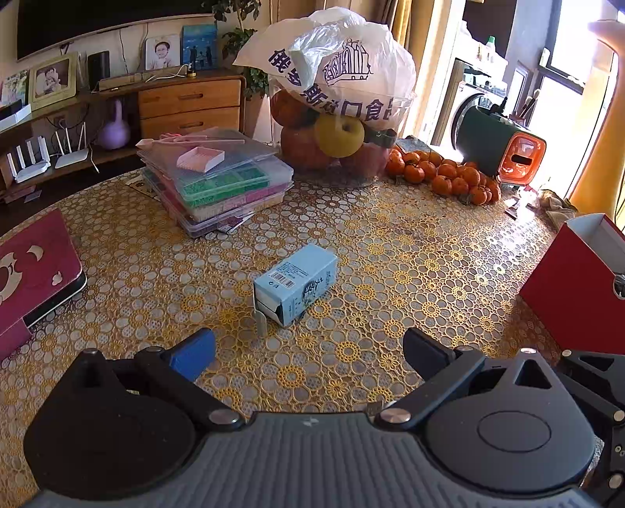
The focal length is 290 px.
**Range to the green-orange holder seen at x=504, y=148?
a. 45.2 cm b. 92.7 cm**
a

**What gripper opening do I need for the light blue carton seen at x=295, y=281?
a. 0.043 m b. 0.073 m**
a

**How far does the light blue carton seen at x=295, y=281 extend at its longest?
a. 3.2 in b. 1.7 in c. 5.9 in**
a

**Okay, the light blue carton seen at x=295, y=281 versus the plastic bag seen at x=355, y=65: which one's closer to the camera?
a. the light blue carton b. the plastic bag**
a

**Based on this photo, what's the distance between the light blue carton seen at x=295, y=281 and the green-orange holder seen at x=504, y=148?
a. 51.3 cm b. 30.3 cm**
a

